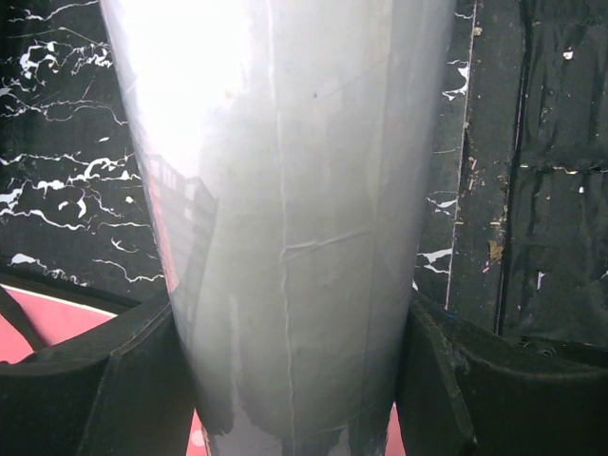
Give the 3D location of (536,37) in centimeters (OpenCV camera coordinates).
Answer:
(15.8, -13.0, 28.0)

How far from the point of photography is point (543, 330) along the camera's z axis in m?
0.27

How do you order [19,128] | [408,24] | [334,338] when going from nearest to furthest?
[408,24] < [334,338] < [19,128]

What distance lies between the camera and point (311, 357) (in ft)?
0.27

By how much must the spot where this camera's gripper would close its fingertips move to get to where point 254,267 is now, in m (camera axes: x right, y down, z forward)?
(-0.006, -0.012, -0.076)

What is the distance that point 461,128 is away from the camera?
0.28 meters

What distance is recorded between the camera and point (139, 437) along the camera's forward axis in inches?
3.26

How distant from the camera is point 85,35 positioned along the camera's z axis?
1.192 feet

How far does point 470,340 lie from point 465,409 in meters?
0.02

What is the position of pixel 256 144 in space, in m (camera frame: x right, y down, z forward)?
(-0.007, -0.013, 0.063)

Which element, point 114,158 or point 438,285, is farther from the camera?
point 114,158

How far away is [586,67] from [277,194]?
29.6 cm

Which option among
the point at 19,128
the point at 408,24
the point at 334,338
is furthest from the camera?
the point at 19,128

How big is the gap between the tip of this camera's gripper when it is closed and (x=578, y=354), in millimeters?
217

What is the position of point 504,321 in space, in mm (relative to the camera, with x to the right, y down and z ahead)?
(135, 63, 276)

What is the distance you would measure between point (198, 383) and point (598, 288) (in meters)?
0.27

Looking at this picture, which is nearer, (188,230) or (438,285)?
(188,230)

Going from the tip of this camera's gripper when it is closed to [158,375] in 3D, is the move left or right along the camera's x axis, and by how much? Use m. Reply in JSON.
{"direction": "left", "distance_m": 0.030}

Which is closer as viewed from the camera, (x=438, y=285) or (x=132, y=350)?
(x=132, y=350)

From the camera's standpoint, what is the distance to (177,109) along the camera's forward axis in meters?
0.06

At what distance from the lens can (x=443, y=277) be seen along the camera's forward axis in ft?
0.92

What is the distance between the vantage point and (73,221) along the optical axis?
13.98 inches

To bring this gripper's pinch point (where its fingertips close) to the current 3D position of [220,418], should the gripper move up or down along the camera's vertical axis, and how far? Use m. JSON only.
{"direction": "down", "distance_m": 0.026}

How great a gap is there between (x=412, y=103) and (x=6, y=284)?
1.320 ft

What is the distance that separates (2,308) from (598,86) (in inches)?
19.13

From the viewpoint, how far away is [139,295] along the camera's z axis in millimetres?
336

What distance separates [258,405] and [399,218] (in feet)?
0.17
